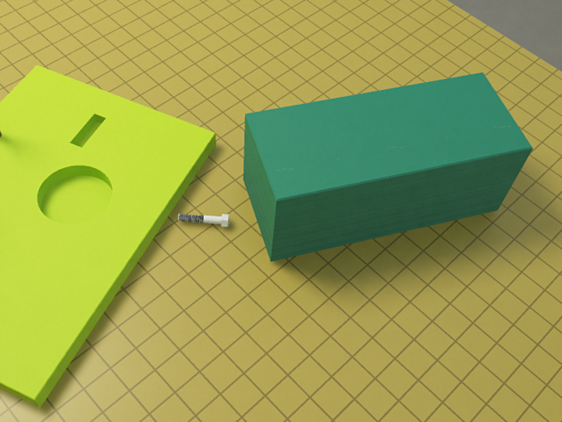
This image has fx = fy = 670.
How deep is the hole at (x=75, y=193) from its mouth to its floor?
1.1 cm
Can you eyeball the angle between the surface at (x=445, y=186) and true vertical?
0 degrees
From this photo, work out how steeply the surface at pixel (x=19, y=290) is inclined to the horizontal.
0 degrees
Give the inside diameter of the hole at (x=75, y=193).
4.6 cm
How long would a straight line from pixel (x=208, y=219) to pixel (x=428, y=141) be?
14.5 cm
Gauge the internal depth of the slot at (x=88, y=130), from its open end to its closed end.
0.8 cm
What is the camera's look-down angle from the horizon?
55 degrees
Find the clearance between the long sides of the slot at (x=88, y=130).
0.9 cm
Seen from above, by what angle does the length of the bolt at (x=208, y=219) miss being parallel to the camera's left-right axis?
3 degrees
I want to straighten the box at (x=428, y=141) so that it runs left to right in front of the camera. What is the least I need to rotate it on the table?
17 degrees
